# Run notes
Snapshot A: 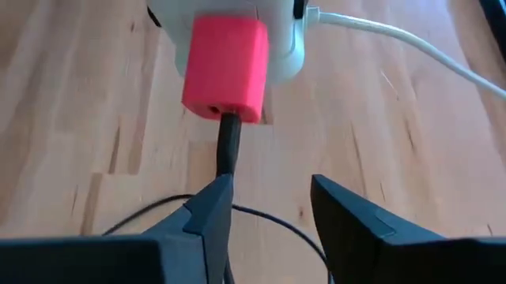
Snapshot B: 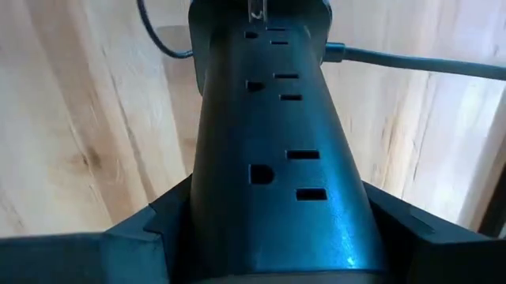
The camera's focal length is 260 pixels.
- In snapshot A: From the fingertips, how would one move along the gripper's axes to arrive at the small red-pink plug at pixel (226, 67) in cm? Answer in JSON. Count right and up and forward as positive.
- {"right_cm": -2.2, "up_cm": 4.7, "forward_cm": 1.5}
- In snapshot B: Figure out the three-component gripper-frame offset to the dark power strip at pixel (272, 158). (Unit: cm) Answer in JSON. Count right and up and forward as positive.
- {"right_cm": -0.5, "up_cm": 2.6, "forward_cm": -2.9}
